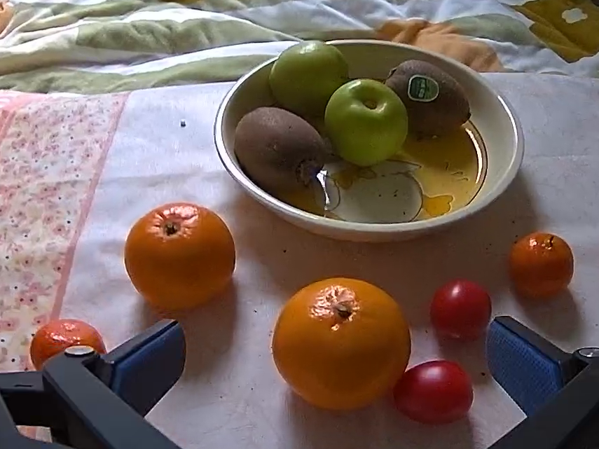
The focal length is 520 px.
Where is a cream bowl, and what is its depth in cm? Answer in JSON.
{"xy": [369, 57], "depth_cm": 40.2}
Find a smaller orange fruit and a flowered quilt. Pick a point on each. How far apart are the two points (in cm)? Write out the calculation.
Smaller orange fruit: at (540, 259), depth ≈ 26.3 cm
Flowered quilt: at (108, 10), depth ≈ 88.7 cm
Gap across the image ≈ 68.1 cm
Depth gap = 88.7 − 26.3 = 62.4 cm
Straight-line distance = √(gap across the image² + depth gap²) = √(68.1² + 62.4²) = 92.4 cm
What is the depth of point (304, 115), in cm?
35.7
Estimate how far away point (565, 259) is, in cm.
26.2
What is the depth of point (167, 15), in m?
0.85
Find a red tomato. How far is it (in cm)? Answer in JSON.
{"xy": [435, 392], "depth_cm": 21.8}
